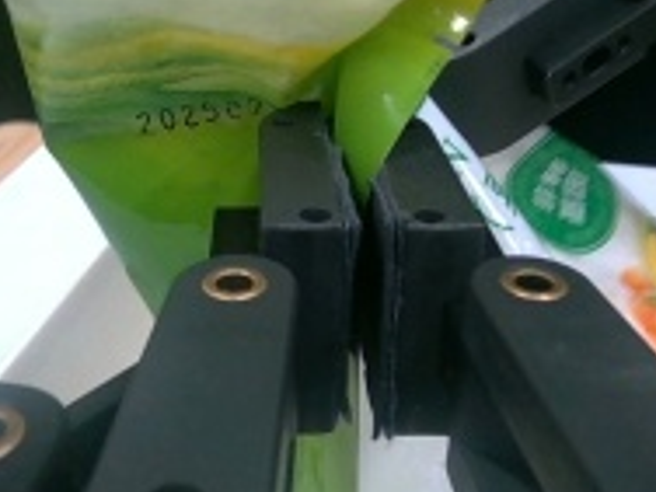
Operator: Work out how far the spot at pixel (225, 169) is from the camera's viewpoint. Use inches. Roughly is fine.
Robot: About 5 in
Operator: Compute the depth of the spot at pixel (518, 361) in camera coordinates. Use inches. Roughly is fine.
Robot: About 3 in
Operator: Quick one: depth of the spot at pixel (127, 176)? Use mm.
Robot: About 122 mm
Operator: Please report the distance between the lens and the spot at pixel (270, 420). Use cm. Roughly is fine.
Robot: About 6 cm
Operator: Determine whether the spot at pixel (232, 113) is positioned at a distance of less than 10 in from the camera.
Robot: Yes
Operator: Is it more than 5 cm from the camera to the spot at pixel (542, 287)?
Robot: Yes
